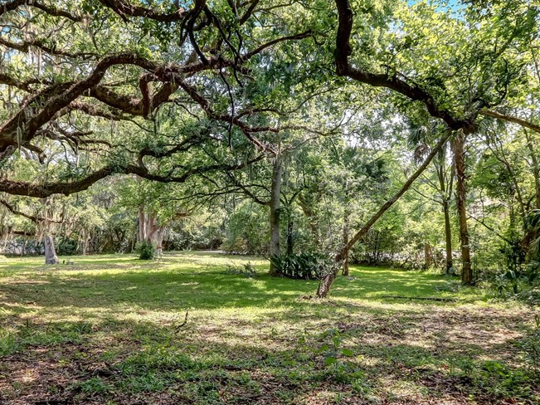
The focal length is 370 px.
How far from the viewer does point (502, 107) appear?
9.53m

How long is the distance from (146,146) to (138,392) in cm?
906

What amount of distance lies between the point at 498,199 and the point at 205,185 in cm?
1163

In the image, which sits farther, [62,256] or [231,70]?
[62,256]

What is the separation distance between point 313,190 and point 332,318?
31.6 feet

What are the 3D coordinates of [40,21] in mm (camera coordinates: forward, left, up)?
(7409, 4602, 3556)

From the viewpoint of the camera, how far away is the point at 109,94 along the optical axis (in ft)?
25.4

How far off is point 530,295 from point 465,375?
21.8 feet

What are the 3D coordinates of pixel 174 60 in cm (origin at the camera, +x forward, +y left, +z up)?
(690, 176, 254)

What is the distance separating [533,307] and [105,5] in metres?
9.59

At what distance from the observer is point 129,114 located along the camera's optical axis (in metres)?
9.85

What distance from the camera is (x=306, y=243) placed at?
17.0 m

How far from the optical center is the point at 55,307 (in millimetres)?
7121

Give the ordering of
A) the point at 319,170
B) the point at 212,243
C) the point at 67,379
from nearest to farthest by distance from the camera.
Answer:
1. the point at 67,379
2. the point at 319,170
3. the point at 212,243

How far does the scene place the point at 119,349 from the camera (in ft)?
14.3

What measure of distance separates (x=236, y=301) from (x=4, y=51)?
7891 millimetres

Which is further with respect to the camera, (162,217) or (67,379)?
(162,217)

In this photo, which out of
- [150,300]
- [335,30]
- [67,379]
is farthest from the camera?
[150,300]

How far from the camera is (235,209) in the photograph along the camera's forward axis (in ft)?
70.5

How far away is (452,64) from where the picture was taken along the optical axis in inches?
295

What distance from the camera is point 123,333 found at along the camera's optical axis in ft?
17.2

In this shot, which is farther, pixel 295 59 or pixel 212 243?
pixel 212 243

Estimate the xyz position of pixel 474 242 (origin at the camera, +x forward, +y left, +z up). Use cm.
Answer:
(1629, -839, -178)
